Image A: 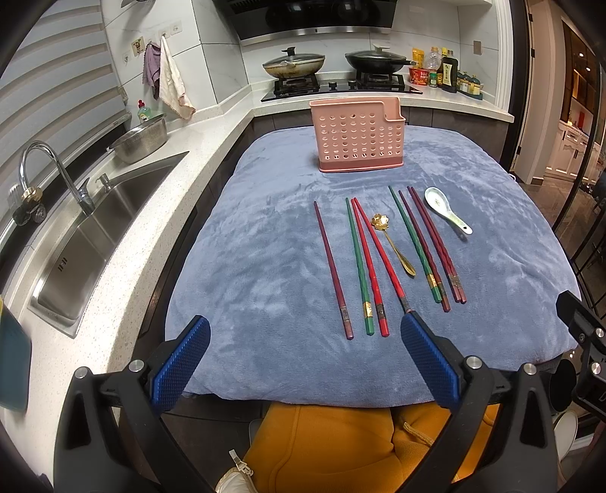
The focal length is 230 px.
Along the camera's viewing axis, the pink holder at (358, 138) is 0.411m out.
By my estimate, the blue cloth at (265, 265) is 0.326m from the camera.
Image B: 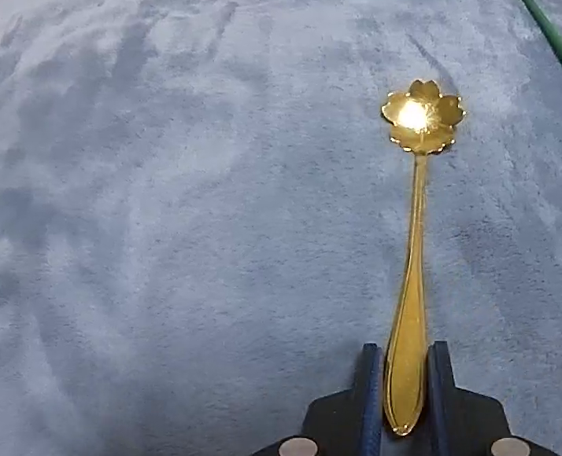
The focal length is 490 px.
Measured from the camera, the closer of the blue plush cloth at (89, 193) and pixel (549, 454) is pixel (549, 454).
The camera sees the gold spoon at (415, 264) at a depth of 0.137m.
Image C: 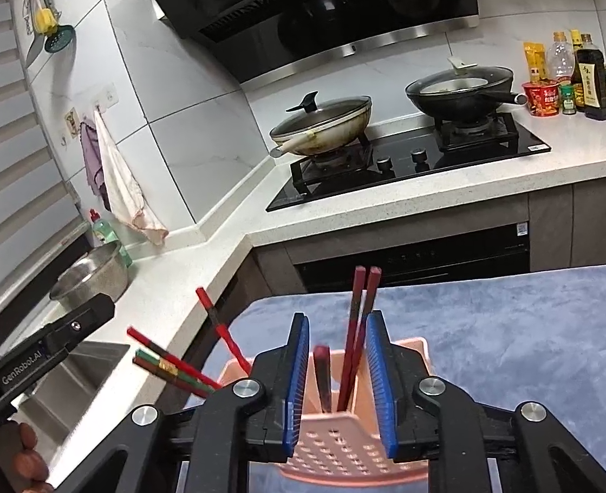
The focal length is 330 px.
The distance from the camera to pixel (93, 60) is 0.686m.
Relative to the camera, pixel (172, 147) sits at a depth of 0.837m.
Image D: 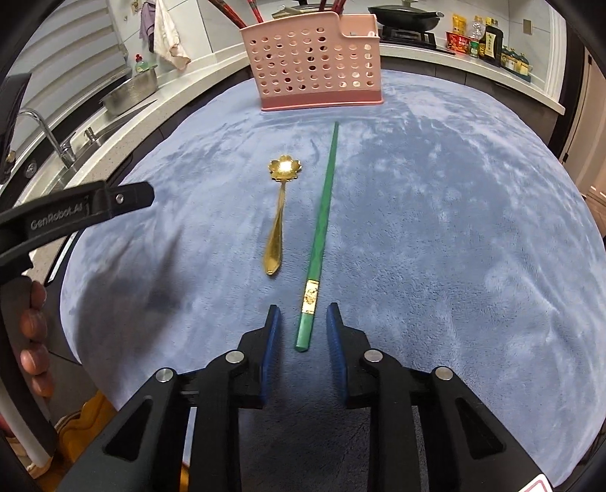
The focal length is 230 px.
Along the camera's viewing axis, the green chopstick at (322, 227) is 0.158m out.
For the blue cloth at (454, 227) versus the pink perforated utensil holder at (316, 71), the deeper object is the pink perforated utensil holder.
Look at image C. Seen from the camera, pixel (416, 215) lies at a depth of 0.707m.
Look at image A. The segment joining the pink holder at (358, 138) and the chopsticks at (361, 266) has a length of 0.263m.
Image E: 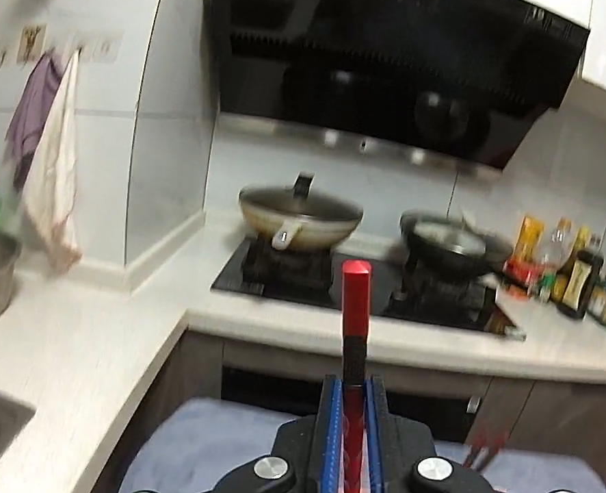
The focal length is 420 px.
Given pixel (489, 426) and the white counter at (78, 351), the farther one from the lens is pixel (489, 426).
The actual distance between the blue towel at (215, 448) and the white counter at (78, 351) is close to 0.276m.
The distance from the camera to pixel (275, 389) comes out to 0.876m.
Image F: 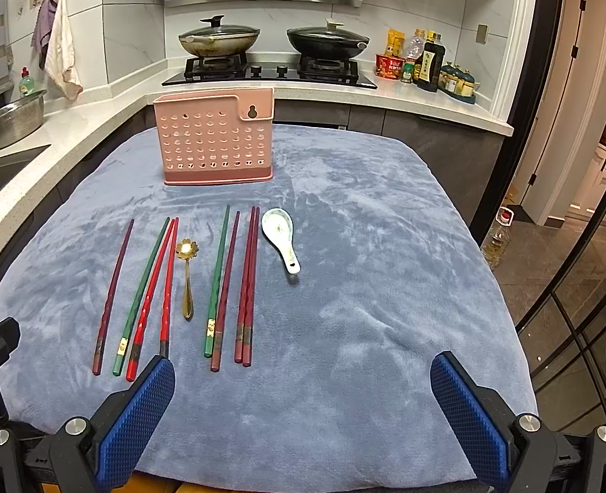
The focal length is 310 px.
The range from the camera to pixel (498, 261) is 1.518m.
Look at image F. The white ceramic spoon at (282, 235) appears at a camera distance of 0.397m.
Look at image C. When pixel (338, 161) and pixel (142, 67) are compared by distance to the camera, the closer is pixel (142, 67).
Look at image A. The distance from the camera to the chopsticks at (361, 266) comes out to 0.297m.
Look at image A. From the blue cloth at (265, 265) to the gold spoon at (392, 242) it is 0.185m.
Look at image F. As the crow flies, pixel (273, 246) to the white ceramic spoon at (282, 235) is 0.018m.
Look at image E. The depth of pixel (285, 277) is 1.034m.
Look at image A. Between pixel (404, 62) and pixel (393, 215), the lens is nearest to pixel (393, 215).
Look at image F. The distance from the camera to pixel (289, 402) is 0.241m.
